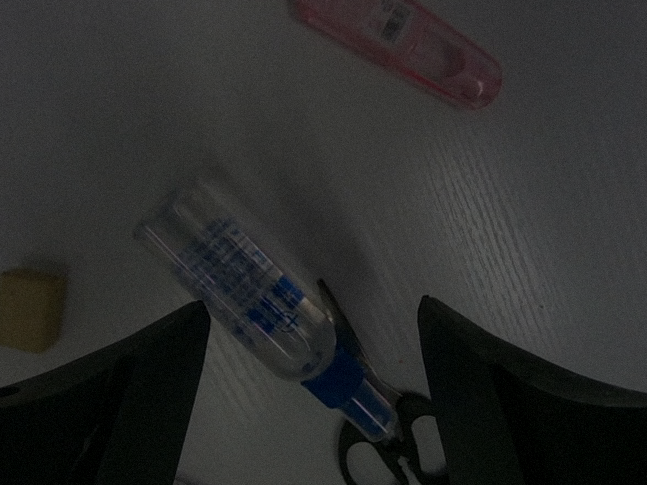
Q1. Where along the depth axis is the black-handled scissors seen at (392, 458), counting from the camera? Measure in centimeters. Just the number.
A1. 20.0

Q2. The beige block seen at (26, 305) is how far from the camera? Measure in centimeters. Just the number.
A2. 18.1

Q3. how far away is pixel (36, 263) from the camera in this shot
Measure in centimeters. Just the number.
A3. 19.1

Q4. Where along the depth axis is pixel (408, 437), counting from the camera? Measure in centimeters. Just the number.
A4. 19.9

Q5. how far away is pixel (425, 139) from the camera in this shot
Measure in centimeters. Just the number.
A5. 17.9

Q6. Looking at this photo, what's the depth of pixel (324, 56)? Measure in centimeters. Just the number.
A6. 17.4

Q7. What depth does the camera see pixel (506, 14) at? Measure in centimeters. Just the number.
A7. 16.9

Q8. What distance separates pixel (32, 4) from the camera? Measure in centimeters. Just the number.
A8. 17.3

